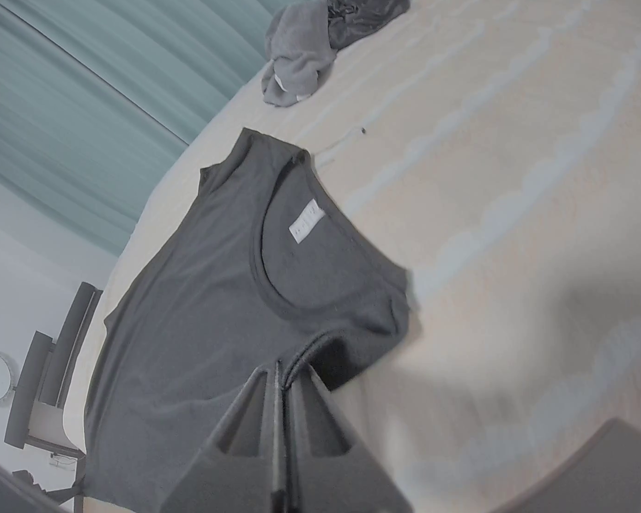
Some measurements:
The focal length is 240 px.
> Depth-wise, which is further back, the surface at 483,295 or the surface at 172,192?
The surface at 172,192.
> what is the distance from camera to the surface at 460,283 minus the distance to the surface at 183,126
-118.9 cm.
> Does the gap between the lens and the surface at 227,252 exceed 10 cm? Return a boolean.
True
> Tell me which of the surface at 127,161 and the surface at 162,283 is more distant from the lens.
The surface at 127,161.
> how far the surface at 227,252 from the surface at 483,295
22.0 cm.
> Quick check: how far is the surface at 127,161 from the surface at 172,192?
127.4 cm.
